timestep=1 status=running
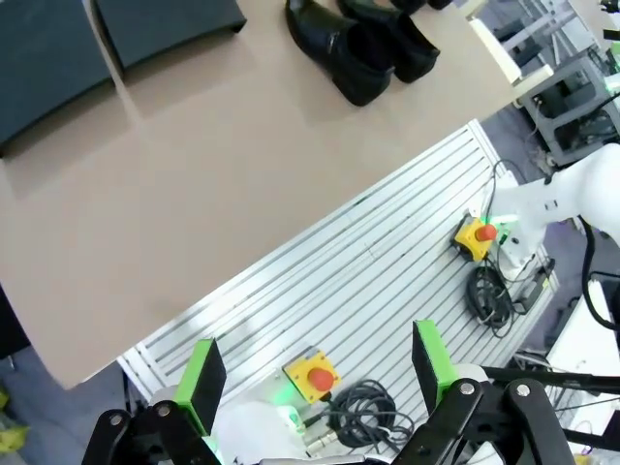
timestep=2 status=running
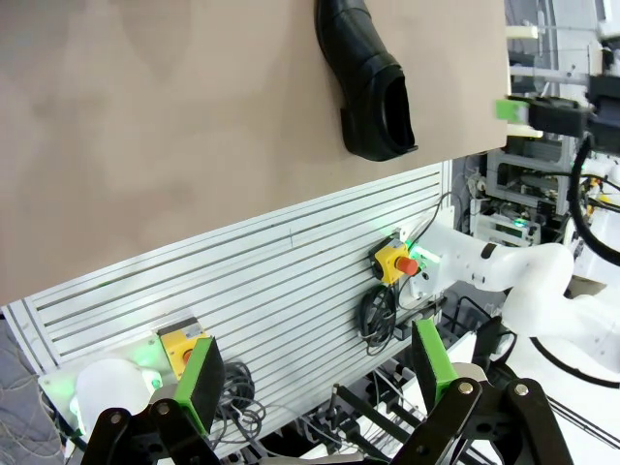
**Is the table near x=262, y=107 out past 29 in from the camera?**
no

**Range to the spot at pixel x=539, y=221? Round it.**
92 in

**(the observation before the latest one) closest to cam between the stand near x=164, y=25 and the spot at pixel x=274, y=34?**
the stand near x=164, y=25

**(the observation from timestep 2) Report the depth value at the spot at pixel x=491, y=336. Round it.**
95 in

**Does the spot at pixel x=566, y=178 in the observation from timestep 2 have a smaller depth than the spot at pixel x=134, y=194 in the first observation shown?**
no

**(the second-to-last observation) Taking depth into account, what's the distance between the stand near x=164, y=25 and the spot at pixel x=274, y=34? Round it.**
9 in

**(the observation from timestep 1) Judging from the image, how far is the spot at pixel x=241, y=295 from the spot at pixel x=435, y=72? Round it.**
25 in

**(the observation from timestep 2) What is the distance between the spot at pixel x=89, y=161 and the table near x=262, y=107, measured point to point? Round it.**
8 in

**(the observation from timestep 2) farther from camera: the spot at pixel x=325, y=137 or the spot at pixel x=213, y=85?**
the spot at pixel x=325, y=137

